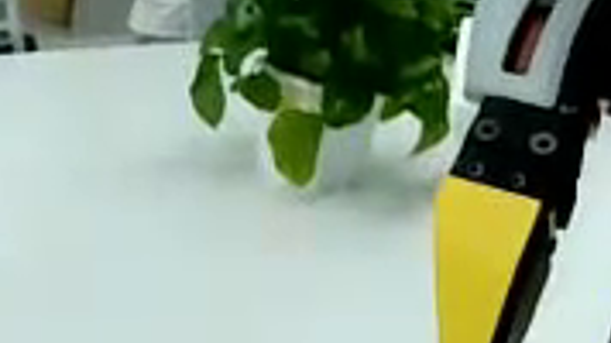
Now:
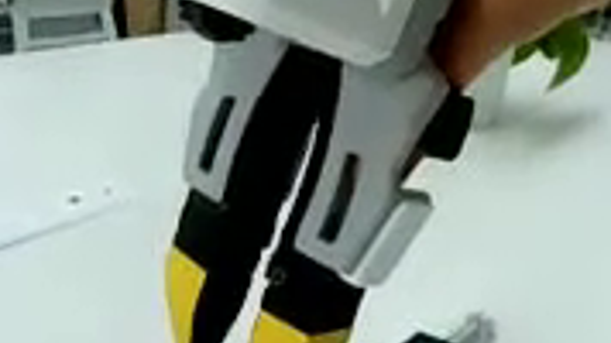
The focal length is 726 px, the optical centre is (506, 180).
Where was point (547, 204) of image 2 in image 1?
[389, 289]
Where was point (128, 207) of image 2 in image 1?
out of view
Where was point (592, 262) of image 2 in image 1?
out of view
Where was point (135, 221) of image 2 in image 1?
out of view
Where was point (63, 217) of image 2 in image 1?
out of view
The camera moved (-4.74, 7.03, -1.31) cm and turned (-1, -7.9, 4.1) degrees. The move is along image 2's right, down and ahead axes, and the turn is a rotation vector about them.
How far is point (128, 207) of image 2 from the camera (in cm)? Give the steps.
Match in image 1: out of view, so can't triangulate
Depth ≈ 51.7 cm
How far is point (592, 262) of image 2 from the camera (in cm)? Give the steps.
Match in image 1: out of view, so can't triangulate
Depth ≈ 56.6 cm
